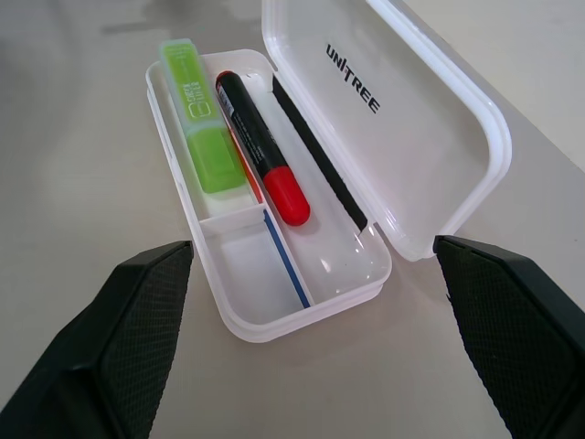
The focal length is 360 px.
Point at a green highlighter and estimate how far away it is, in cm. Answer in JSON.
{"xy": [202, 129], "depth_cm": 22.2}
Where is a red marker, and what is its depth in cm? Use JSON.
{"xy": [260, 144], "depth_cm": 22.1}
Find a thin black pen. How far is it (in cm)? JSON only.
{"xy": [320, 151], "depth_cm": 22.6}
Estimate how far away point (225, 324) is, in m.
0.167
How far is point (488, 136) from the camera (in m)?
0.117
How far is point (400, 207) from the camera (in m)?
0.182
